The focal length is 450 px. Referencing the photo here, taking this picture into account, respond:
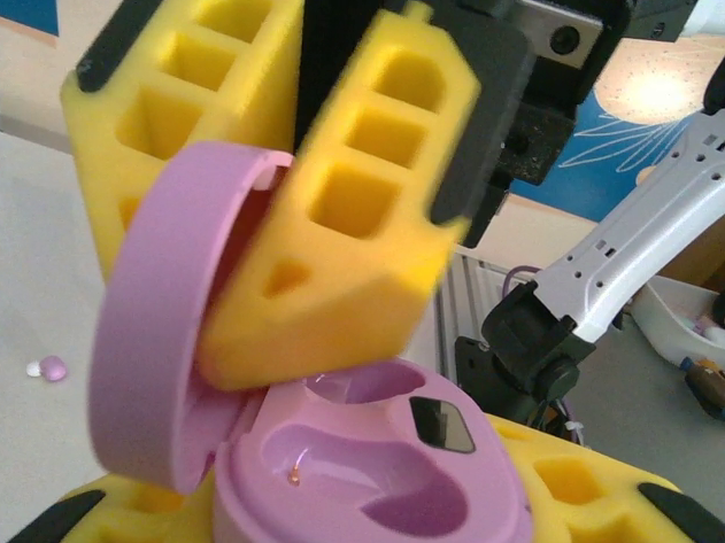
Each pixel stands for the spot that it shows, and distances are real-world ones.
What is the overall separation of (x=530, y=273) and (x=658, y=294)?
0.684 feet

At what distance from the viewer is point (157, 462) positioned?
0.174 ft

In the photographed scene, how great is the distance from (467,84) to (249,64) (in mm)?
33

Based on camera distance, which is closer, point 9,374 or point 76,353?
point 9,374

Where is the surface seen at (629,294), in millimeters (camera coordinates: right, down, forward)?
(217, 19, 365)

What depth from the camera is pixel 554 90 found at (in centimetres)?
10.3

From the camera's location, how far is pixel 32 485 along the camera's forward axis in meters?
0.300

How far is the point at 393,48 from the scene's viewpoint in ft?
0.228

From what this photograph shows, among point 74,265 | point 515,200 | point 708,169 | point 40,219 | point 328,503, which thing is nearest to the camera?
point 328,503

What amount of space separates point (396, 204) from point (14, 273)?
50.4cm

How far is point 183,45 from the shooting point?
2.77 inches

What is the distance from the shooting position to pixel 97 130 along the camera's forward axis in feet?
0.204

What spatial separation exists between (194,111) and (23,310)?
0.443 m

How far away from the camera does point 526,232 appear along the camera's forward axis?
0.707m

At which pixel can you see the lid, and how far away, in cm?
(155, 341), 4.8 cm

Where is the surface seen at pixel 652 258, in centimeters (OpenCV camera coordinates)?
(22.6, -1.0, 34.9)

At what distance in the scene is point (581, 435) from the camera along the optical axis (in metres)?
0.497

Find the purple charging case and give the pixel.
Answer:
[373, 473]

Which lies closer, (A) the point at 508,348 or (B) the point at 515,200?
(A) the point at 508,348
